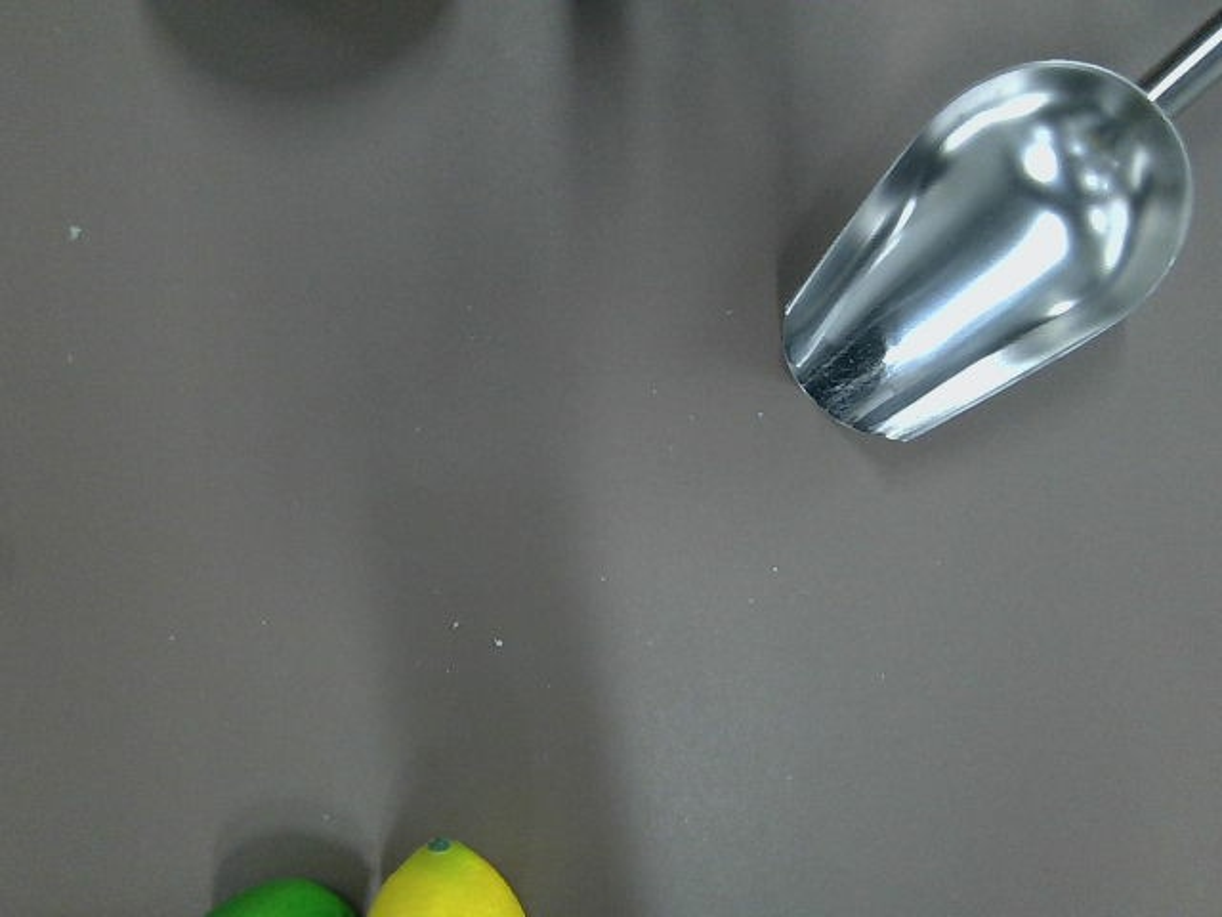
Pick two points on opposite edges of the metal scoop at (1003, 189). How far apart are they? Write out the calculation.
Real size ≈ 10.0 cm
Opposite edges: (952, 100), (1089, 339)
Apparent size = √((1089 - 952)² + (339 - 100)²) = 275 px
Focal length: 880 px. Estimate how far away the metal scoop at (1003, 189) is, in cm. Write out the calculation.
Distance from the camera = focal length · real size / apparent size = 880 · 10.0 / 275 = 32.0 cm
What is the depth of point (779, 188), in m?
0.347
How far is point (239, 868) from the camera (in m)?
0.380
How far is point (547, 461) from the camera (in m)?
0.360
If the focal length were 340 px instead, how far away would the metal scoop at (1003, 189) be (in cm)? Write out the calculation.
Distance from the camera = focal length · real size / apparent size = 340 · 10.0 / 275 = 12.4 cm
